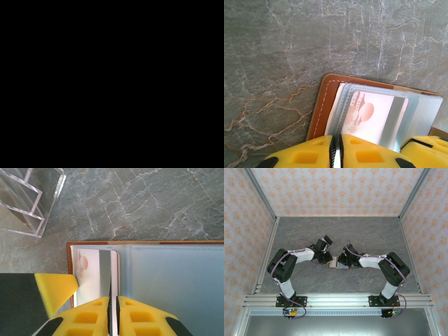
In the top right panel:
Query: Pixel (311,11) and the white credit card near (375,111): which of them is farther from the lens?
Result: white credit card near (375,111)
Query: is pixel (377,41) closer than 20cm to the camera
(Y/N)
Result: Y
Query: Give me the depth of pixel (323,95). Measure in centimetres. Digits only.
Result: 8.1
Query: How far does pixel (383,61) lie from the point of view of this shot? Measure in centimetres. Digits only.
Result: 10.1
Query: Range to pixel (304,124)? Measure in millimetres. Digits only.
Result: 84
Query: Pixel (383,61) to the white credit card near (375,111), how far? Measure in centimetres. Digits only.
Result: 3.4
